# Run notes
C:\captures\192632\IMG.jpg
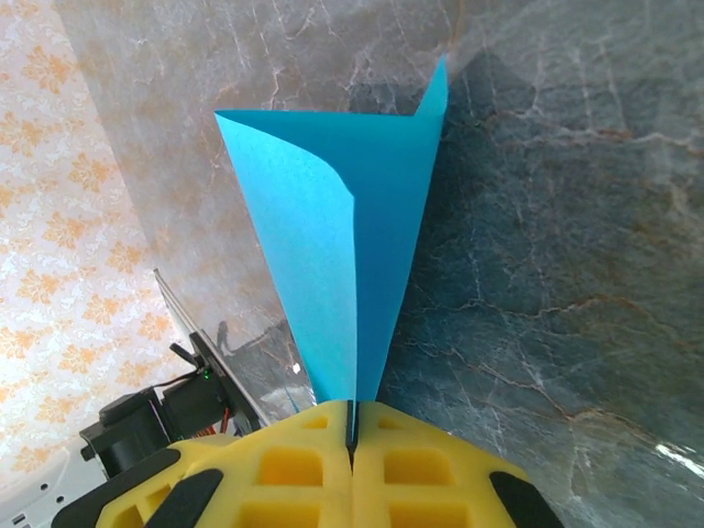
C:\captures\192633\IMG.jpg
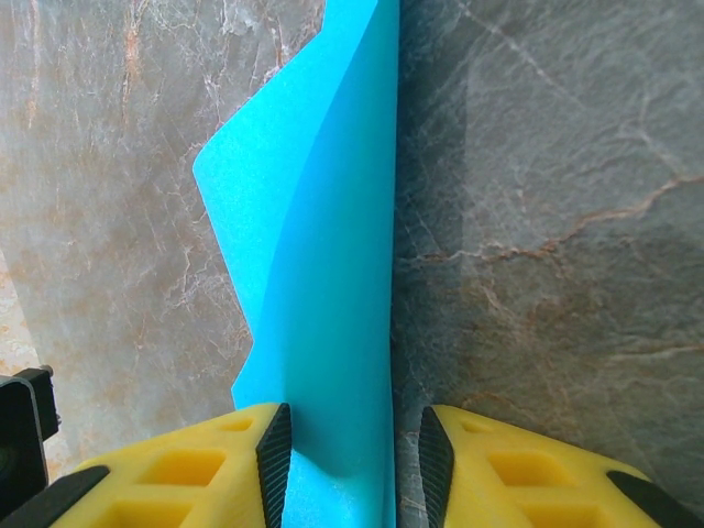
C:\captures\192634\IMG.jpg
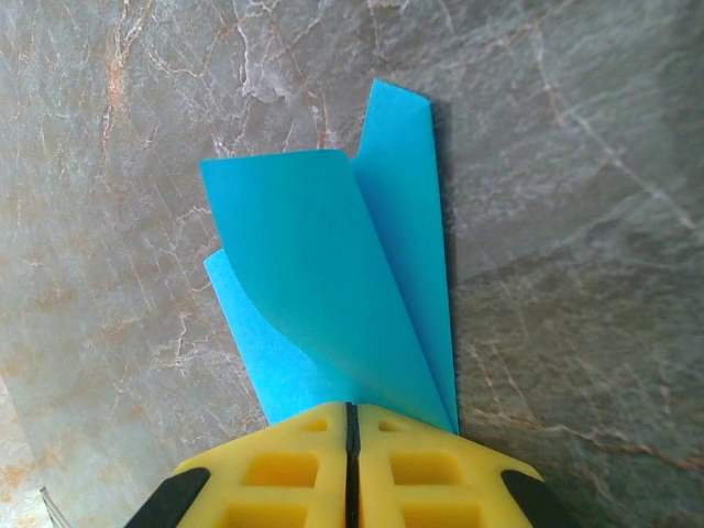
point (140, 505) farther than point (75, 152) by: 0.09 m
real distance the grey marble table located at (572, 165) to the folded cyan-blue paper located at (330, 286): 0.04 m
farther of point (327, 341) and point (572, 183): point (327, 341)
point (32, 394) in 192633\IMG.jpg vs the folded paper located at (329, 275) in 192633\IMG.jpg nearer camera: the folded paper located at (329, 275) in 192633\IMG.jpg
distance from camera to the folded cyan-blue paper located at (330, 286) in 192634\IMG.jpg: 0.07 m
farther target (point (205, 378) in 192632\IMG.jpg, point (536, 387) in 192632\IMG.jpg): point (205, 378) in 192632\IMG.jpg
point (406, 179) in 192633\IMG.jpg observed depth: 0.08 m
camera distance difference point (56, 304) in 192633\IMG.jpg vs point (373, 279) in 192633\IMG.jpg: 0.28 m
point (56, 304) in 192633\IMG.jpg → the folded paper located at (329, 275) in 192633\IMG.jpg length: 0.38 m
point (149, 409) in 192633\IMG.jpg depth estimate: 0.25 m
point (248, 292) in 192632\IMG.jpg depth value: 0.27 m
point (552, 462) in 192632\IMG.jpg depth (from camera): 0.10 m
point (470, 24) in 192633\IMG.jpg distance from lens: 0.07 m
